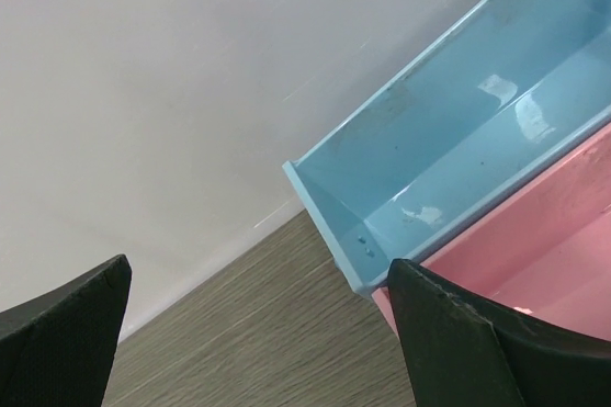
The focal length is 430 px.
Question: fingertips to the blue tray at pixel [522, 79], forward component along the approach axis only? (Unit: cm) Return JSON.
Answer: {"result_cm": 10.1}

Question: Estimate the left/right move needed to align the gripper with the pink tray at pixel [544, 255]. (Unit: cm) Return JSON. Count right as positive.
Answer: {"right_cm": 12.3}

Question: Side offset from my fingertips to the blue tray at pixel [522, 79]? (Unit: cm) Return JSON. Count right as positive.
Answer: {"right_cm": 12.6}

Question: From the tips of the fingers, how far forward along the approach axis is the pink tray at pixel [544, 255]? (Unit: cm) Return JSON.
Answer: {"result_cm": 2.3}

